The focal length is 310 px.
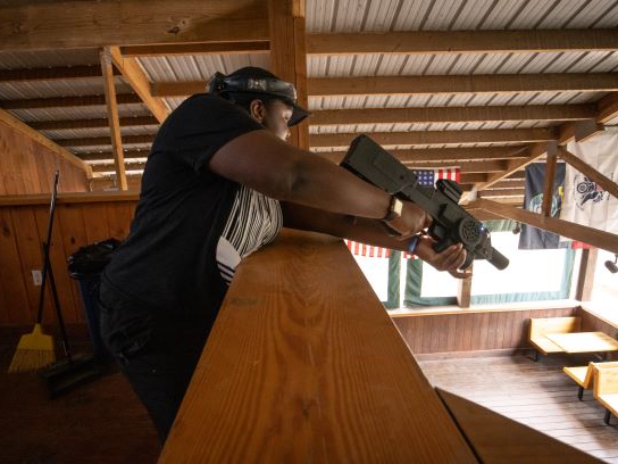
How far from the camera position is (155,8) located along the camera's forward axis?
2.79 metres

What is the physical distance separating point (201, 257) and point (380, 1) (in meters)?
3.86

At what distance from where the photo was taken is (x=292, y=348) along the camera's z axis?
47 centimetres

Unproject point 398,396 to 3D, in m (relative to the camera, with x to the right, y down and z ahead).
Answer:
(0.11, 0.20, 0.38)

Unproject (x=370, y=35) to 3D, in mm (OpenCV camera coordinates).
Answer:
(776, -2484, 4008)

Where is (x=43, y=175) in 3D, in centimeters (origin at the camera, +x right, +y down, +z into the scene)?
(-552, -117, 626)

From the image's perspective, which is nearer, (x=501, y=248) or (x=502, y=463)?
(x=502, y=463)

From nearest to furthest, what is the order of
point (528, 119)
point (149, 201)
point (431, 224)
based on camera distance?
point (149, 201), point (431, 224), point (528, 119)

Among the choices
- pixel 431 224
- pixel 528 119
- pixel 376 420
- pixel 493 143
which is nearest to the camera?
pixel 376 420

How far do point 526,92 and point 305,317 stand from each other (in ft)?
21.2

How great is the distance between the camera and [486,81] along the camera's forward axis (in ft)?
16.8

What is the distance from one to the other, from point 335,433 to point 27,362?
3073mm

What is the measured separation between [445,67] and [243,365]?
563cm

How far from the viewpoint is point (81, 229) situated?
107 inches

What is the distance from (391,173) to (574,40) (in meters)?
4.93

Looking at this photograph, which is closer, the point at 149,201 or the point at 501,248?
the point at 149,201

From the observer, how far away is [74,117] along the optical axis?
588 centimetres

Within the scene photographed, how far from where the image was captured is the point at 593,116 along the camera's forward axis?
617cm

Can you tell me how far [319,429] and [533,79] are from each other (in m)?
6.61

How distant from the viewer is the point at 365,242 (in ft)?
4.86

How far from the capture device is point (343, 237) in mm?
1431

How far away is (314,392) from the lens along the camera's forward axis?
0.38 metres

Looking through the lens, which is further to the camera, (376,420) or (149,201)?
(149,201)
